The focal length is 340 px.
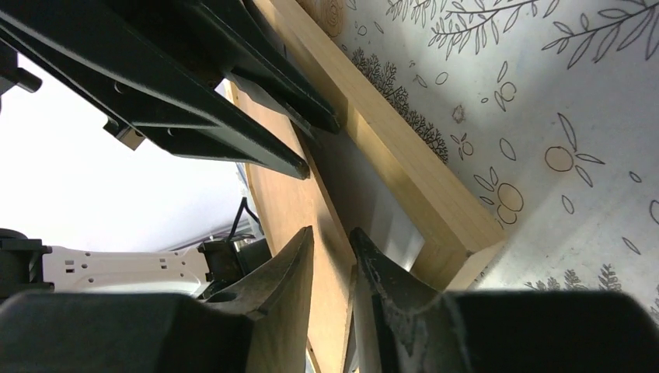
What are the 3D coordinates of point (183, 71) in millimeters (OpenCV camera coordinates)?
(-51, -40, 114)

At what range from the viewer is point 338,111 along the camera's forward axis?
5.69 inches

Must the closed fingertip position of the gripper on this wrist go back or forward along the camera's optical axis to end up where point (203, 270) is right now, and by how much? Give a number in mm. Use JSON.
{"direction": "forward", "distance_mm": 339}

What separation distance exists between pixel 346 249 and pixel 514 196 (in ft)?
0.207

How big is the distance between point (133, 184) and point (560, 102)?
794mm

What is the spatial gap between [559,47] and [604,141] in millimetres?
28

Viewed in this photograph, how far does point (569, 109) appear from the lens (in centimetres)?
9.4

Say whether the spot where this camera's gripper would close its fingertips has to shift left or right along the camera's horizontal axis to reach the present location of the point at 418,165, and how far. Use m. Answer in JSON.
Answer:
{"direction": "right", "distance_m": 0.029}

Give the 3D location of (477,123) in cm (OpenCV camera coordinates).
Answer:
(5.4, -2.5, 12.4)

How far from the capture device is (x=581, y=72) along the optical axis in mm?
88

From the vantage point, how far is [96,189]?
2.247ft

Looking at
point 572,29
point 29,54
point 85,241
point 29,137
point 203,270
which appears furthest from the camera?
point 85,241

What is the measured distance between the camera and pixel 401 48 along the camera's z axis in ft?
0.489

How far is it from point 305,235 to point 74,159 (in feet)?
2.288

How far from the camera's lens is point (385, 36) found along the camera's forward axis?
0.156 m

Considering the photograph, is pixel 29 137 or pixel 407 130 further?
pixel 29 137

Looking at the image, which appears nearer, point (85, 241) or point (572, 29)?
point (572, 29)

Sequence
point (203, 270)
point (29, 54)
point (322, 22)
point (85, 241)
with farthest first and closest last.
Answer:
point (85, 241) → point (203, 270) → point (322, 22) → point (29, 54)

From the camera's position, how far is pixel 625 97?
0.266ft

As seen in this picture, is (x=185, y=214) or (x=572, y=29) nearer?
(x=572, y=29)

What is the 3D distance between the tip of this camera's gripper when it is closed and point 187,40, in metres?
0.107

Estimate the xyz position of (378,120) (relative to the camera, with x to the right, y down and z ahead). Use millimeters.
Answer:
(17, -26, 125)

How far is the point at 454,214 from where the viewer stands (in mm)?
99

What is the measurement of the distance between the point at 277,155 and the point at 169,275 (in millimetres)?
400

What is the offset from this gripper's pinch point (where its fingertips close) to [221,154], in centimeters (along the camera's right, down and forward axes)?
(-4.9, -3.4, 0.0)

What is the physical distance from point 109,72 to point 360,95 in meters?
0.087

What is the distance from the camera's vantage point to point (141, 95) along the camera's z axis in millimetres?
140
